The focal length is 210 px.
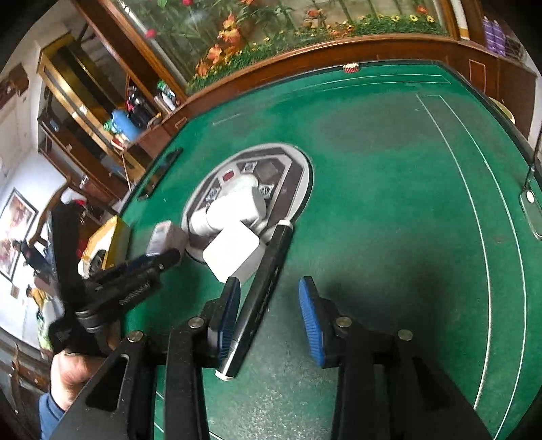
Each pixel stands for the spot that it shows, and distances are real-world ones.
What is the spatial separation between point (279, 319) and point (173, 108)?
1.646m

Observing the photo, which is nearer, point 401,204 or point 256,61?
point 401,204

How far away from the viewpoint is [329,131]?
251mm

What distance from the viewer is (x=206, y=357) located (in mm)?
64

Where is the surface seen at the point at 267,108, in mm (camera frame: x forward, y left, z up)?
(381, 6, 246)

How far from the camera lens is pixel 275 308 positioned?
0.514ft

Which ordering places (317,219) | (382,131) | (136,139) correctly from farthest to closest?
(136,139)
(382,131)
(317,219)

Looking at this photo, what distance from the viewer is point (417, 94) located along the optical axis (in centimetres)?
21.9

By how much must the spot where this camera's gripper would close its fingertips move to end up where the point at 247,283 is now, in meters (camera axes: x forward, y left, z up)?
(0.051, 0.021, -0.013)

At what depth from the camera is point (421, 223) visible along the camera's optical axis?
5.37 inches

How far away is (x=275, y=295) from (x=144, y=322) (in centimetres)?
18.5

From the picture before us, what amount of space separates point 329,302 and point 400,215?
0.109 meters

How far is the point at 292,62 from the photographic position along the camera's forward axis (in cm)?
85.0

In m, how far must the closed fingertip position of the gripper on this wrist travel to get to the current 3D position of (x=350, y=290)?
0.059

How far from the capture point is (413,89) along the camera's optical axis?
229mm

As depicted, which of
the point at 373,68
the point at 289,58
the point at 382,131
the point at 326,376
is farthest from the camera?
the point at 289,58

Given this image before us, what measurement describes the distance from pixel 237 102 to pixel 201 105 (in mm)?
944

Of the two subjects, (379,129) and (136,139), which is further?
(136,139)

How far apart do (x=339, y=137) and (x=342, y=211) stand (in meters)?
0.116

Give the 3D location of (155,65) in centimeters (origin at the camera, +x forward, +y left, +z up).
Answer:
(94.9, 79.8, 112.6)

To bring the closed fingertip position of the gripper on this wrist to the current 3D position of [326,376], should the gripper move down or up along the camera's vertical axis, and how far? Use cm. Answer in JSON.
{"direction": "down", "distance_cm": 6.4}

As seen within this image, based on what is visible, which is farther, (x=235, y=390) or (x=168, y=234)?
(x=168, y=234)

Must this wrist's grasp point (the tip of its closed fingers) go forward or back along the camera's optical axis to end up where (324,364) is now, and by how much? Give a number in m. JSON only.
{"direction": "back", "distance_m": 0.066}

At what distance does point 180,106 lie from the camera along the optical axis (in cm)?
121.4

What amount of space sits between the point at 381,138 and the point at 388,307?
0.613ft

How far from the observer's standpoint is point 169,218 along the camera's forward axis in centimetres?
30.9

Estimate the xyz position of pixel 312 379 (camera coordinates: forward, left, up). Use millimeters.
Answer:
(113, -29, -105)
